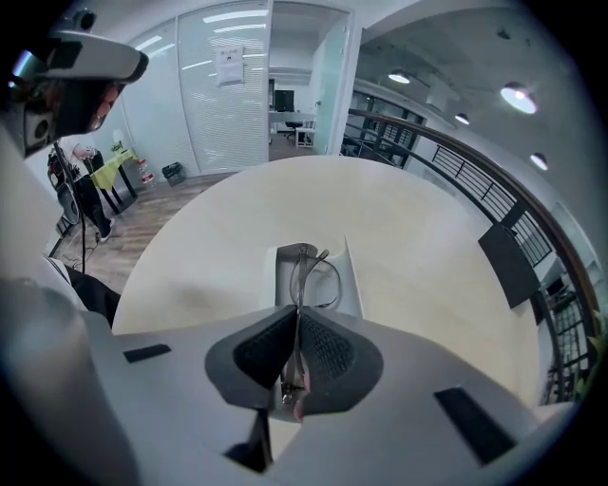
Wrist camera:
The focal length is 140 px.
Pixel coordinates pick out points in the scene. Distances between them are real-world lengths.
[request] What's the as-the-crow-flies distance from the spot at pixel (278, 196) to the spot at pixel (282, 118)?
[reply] 11 feet
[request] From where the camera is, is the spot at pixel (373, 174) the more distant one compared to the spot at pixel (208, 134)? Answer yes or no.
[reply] No
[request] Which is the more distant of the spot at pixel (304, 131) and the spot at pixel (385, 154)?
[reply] The spot at pixel (385, 154)
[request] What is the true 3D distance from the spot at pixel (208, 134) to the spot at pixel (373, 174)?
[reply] 7 feet
